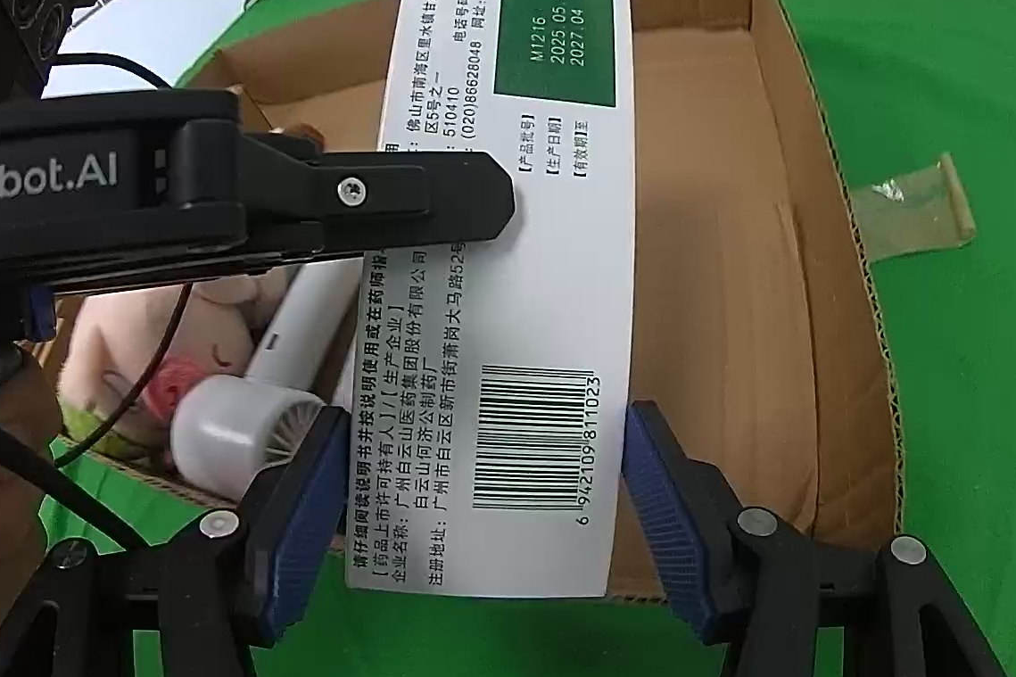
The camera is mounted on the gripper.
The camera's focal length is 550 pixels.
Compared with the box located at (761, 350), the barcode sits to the left in the photo.
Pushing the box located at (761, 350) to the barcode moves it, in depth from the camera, closer
